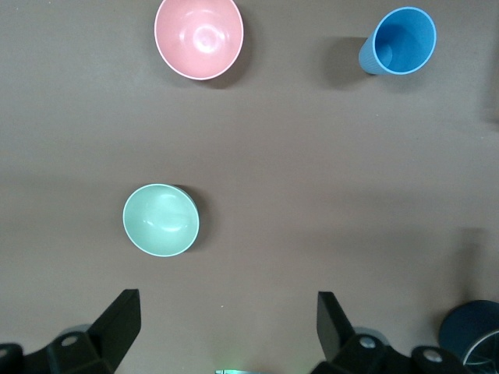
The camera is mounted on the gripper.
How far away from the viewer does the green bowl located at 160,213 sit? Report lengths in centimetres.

roughly 57.3 centimetres

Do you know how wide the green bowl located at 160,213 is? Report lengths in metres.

roughly 0.133 metres

